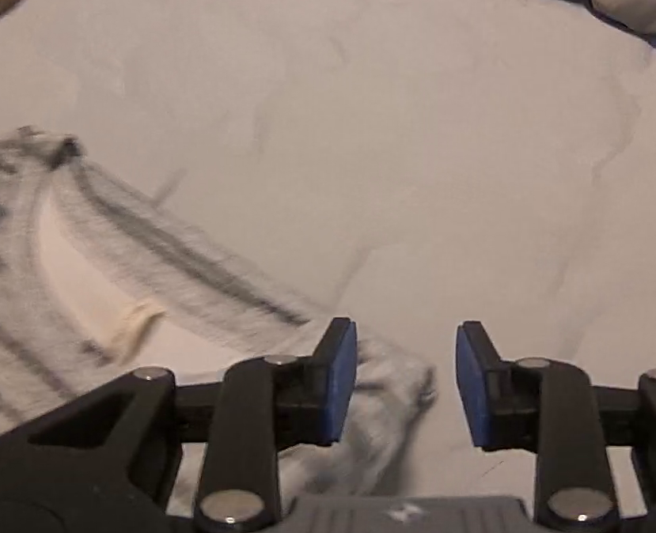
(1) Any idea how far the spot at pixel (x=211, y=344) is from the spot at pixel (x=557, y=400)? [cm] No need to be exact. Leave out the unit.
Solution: 21
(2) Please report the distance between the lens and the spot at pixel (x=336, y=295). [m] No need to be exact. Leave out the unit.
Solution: 0.33
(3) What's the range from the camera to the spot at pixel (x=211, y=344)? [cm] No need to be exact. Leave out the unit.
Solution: 28
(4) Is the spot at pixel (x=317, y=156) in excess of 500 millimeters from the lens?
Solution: nope
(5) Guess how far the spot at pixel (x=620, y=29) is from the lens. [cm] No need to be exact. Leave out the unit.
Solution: 49
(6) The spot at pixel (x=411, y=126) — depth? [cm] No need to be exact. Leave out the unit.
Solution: 41
